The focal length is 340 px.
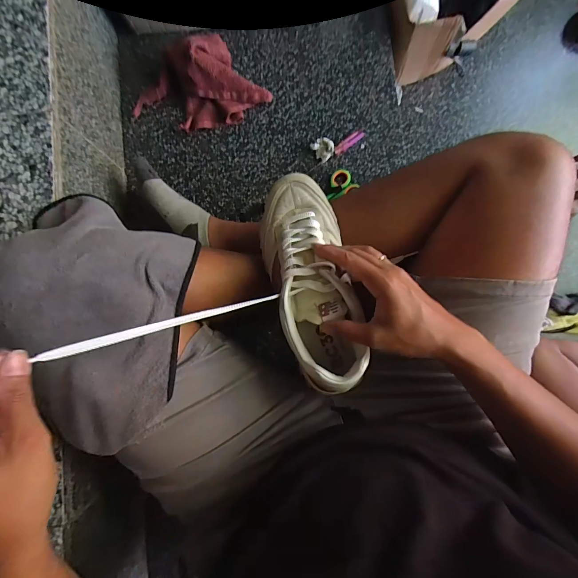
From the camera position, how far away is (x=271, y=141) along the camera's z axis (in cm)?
60.2

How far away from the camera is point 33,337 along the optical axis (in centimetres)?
30.8

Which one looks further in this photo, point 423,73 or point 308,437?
point 423,73

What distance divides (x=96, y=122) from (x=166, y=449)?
19.39 inches

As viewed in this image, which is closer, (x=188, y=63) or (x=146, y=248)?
(x=146, y=248)

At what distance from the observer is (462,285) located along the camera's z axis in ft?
1.29

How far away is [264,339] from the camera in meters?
0.57

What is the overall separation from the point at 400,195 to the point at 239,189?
11.25 inches

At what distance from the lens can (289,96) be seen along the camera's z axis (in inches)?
24.00

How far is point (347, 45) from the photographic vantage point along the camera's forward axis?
2.026 ft

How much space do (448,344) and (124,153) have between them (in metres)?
0.61

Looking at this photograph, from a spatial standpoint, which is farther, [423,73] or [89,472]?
[423,73]

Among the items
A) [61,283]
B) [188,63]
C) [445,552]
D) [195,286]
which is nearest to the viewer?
[445,552]

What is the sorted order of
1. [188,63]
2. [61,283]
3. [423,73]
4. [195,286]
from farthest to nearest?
[423,73] → [188,63] → [195,286] → [61,283]

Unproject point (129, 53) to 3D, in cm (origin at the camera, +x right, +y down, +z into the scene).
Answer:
(-29.4, -43.4, 62.0)

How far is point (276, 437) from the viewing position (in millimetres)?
384

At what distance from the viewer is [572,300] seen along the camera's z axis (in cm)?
69.0

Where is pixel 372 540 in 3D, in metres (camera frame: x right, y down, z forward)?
(0.059, 0.176, 0.236)

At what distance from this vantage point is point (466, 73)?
762 mm

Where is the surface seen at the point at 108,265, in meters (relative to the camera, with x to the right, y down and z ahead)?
(-0.184, -0.024, 0.343)

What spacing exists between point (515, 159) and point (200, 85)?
49.2cm

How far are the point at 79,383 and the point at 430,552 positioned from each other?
323 mm

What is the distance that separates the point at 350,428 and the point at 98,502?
1.176ft
